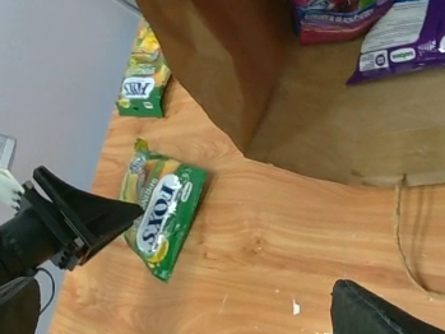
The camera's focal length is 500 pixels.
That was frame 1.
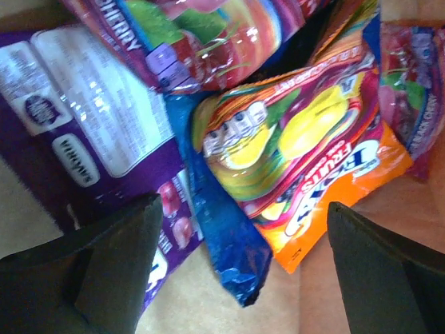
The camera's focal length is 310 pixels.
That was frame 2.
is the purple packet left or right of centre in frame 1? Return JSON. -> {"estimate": "right"}
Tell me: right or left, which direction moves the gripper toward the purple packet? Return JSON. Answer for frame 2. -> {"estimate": "left"}
